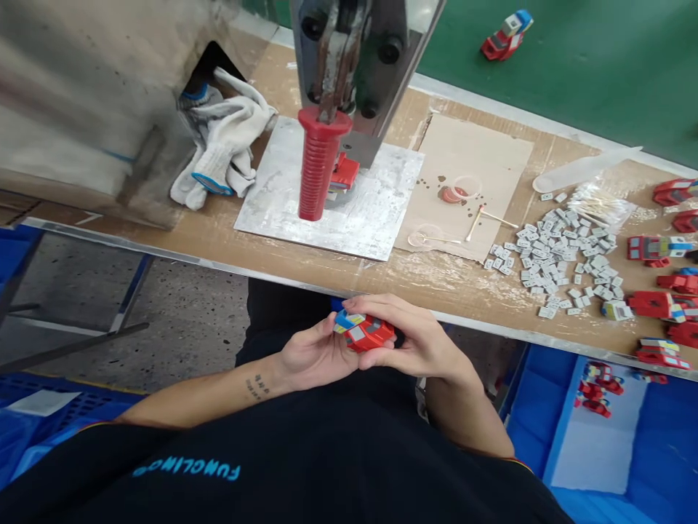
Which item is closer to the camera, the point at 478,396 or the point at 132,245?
the point at 478,396

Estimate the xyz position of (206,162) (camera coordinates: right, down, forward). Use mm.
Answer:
(-139, -128, 222)

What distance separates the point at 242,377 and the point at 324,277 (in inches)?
6.85

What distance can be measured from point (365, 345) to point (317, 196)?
16.8cm

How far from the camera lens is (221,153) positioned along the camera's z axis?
0.757 feet

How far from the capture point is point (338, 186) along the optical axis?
0.691 feet

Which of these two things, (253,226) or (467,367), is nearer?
(467,367)

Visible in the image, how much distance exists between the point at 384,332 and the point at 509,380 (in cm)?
64.2

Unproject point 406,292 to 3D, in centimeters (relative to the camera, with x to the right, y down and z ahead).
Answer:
(7.9, 5.6, 31.2)

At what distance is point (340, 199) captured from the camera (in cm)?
27.9

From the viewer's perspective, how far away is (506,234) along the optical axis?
13.06 inches

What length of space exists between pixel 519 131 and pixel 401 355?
0.442 metres

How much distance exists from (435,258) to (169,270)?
1.123 m

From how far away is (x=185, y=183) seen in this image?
262 mm

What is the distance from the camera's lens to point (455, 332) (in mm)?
1118

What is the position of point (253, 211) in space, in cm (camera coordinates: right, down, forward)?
(-11.9, -8.3, 28.1)

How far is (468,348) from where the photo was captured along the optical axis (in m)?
1.158

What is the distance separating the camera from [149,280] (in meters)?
0.968

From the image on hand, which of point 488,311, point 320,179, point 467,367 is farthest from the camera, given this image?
point 488,311

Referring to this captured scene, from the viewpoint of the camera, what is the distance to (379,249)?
0.962 feet

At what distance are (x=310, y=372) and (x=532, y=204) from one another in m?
0.424

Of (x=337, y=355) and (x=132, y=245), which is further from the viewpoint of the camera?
(x=132, y=245)

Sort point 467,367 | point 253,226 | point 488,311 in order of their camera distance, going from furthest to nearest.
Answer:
point 488,311, point 253,226, point 467,367
